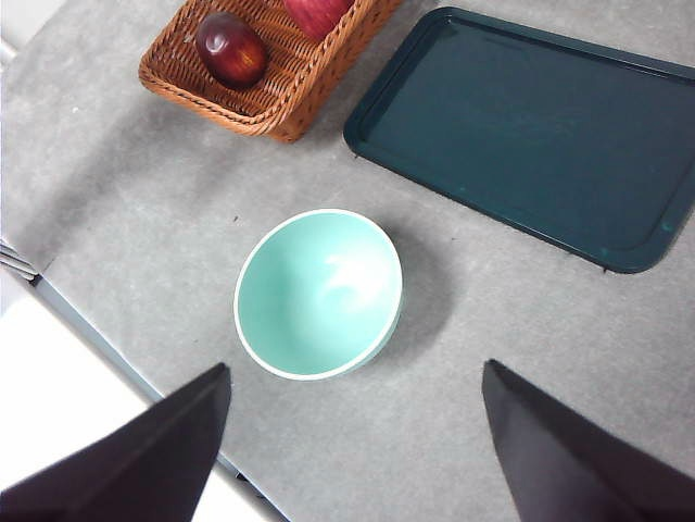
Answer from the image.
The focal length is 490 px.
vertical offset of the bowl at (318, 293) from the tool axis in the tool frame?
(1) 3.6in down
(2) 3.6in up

(1)

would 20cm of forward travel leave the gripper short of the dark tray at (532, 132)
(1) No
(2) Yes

(2)

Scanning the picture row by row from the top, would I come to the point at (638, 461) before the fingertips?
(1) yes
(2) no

(2)

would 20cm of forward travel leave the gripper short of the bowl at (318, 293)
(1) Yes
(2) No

(1)

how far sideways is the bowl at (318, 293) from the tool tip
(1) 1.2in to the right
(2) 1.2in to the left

(2)

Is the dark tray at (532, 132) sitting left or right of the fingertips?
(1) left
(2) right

(2)

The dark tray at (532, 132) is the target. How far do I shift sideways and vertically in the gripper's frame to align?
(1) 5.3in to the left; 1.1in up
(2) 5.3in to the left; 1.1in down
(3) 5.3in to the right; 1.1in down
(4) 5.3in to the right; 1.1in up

(4)

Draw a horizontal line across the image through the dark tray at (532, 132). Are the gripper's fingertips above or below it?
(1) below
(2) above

(1)

